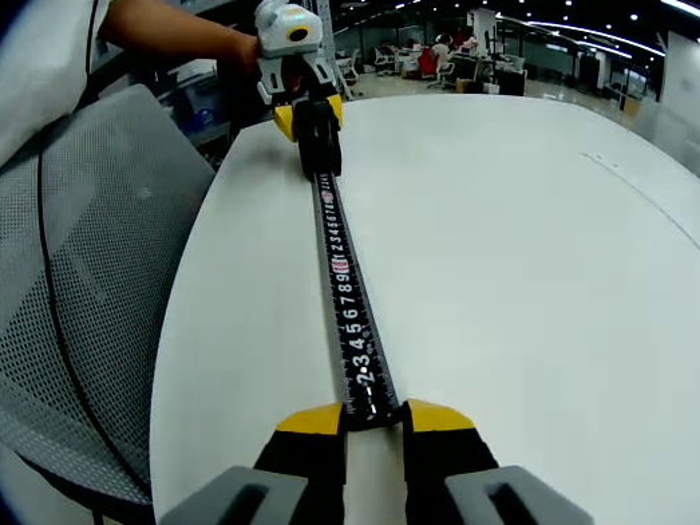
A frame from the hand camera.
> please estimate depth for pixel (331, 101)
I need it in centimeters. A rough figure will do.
32cm
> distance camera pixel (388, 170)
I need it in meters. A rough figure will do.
0.30m
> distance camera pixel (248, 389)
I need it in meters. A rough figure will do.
0.14m
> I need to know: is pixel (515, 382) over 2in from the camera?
Yes
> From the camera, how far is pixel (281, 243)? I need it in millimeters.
231mm
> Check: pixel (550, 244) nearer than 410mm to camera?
Yes
